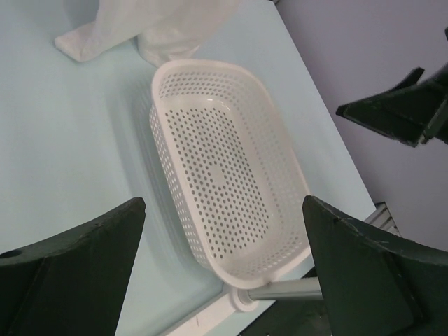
The basket at column 239, row 188 — how far ahead of the fingertips along the approach axis? Reply in plain English.
Looks like 21.8 centimeters.
What is the lateral distance, with direction, from the gripper tips to the basket at column 239, row 188? Reply in plain English.
Should be 2.6 centimeters to the right.
